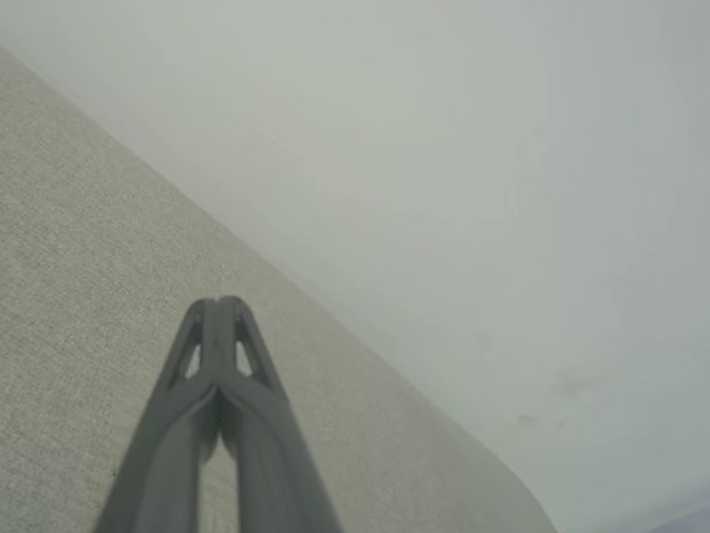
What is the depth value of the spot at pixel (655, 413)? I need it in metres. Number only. 0.973
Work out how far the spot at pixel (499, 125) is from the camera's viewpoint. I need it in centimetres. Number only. 64.9
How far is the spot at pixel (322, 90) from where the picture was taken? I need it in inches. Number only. 23.4
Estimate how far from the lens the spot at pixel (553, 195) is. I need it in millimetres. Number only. 710
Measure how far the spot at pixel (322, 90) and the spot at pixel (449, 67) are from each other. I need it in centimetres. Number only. 14.7
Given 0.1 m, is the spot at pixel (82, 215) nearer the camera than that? no
